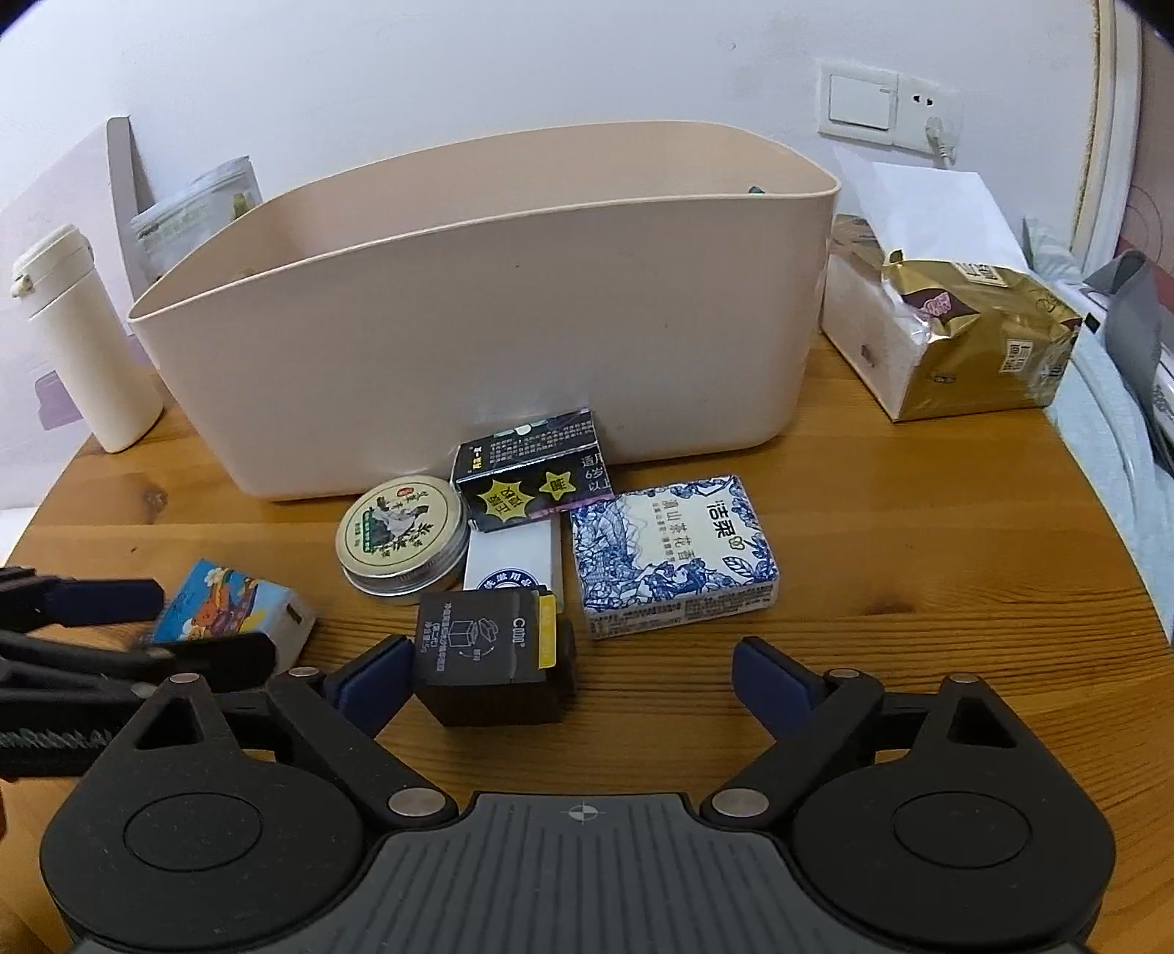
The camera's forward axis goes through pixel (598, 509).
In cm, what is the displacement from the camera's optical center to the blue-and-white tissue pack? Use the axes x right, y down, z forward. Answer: (2.8, 1.3, 17.0)
